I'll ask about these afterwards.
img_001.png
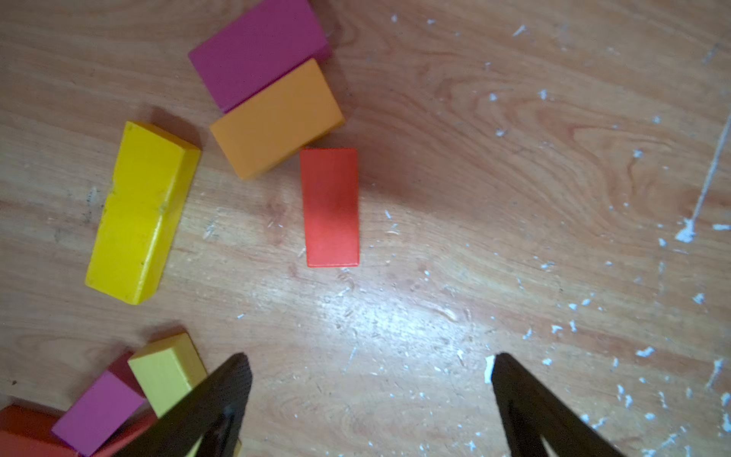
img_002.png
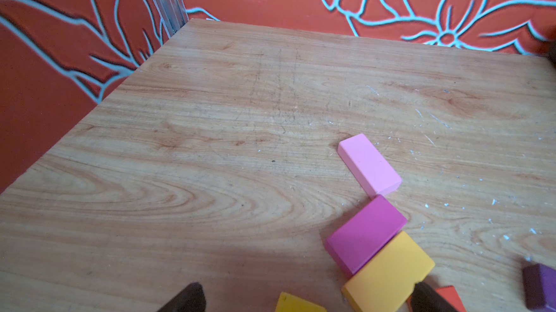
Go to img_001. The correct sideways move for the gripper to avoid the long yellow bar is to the right.
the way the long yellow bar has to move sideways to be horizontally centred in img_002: left.
